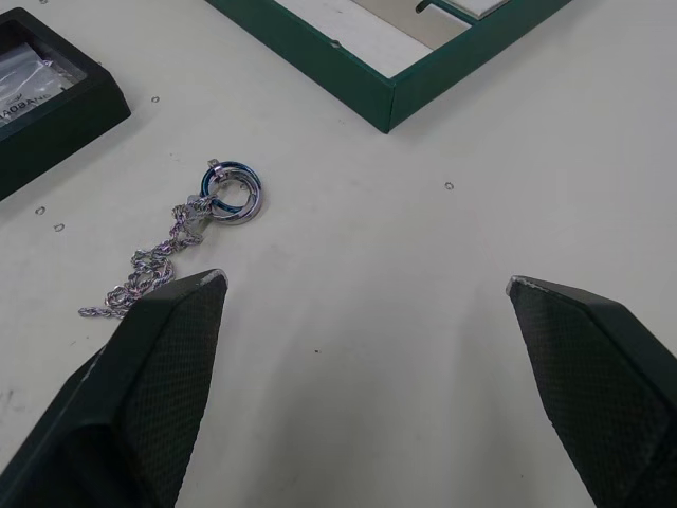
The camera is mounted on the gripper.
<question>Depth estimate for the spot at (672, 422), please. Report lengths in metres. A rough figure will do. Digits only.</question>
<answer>0.06</answer>
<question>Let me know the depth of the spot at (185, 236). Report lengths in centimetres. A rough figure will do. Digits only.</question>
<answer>14</answer>
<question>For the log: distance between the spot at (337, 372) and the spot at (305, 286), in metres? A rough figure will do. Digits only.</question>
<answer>0.03</answer>
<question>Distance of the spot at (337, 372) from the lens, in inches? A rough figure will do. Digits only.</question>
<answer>5</answer>
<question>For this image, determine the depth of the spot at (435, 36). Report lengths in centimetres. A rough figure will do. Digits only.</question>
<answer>18</answer>
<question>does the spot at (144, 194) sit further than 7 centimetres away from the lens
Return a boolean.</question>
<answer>true</answer>
